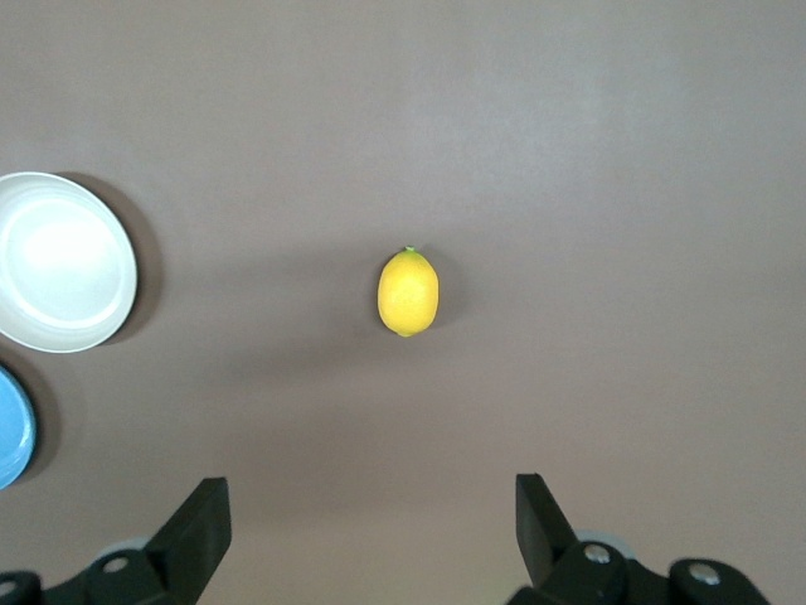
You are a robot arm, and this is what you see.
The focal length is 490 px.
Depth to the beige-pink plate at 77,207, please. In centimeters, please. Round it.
It's about 52 centimeters away.

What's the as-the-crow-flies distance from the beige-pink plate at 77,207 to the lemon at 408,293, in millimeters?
My estimate is 367 millimeters.

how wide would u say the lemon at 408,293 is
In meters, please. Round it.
About 0.06 meters across.

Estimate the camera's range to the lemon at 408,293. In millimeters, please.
478 millimeters from the camera.

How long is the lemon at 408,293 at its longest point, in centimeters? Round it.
Around 9 centimeters, longest side.

